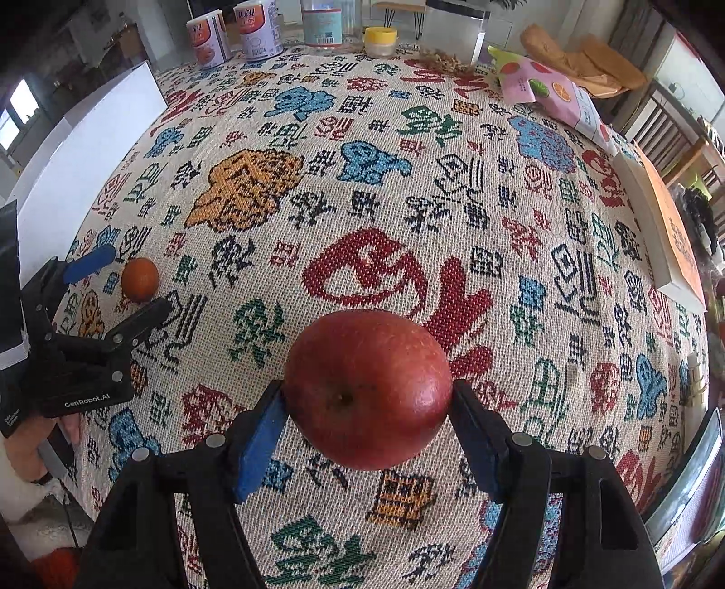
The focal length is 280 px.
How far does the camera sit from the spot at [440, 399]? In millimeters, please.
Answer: It's about 87 millimeters away.
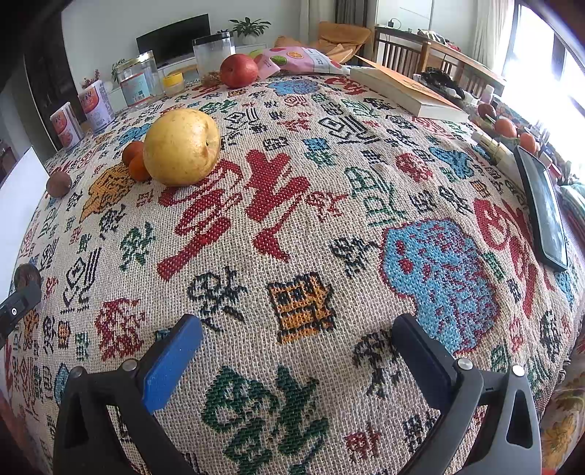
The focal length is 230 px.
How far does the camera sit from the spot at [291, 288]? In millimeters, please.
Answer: It's about 120 millimeters away.
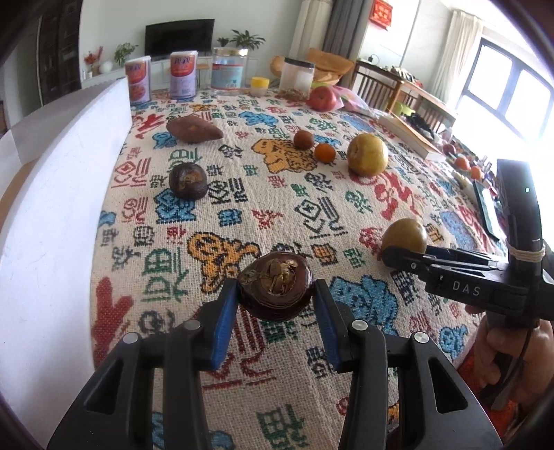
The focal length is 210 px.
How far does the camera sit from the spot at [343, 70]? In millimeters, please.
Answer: It's about 1726 millimeters away.
